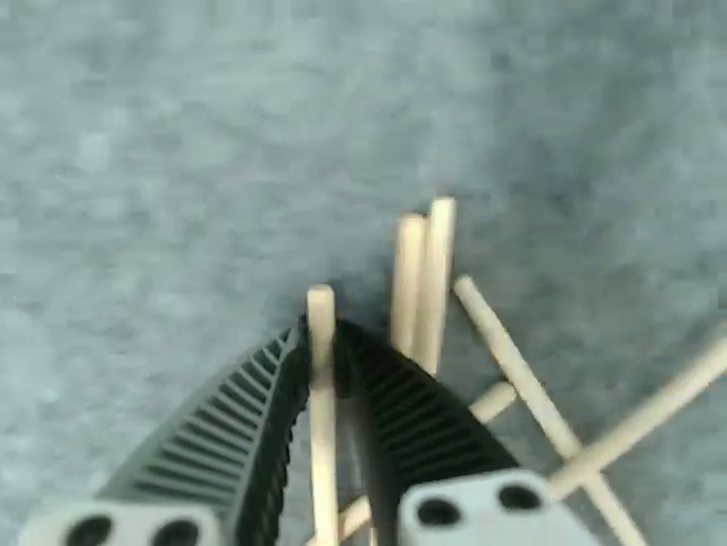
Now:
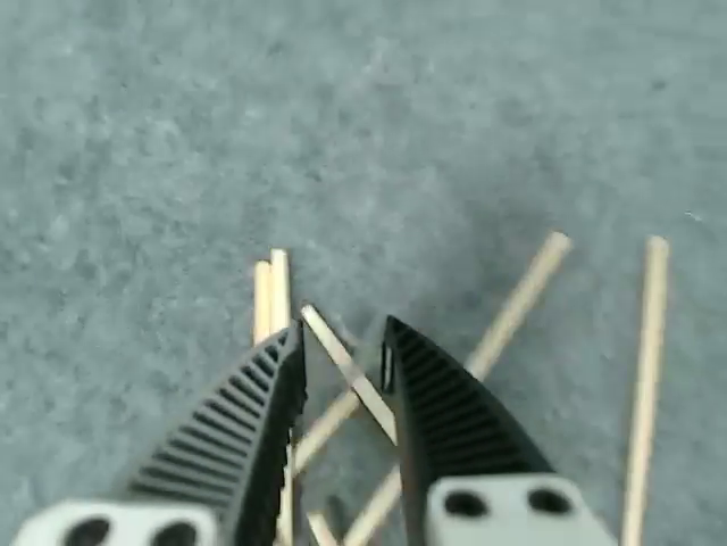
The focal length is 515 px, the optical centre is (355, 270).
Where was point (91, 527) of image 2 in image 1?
on the gripper
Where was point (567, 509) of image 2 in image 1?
on the gripper
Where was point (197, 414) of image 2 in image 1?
on the gripper
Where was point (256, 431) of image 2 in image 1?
on the gripper
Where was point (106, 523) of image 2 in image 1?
on the gripper
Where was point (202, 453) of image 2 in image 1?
on the gripper
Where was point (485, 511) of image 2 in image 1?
on the gripper
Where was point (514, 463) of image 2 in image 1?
on the gripper
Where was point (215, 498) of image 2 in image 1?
on the gripper
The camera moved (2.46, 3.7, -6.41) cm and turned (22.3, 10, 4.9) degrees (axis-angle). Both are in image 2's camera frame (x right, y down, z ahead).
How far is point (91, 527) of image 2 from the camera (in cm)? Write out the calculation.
In image 1: it moves with the camera, so can't triangulate
Depth by eye: about 7.1 cm
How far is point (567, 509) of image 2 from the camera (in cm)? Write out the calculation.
In image 1: it moves with the camera, so can't triangulate
Depth by eye: about 7.4 cm
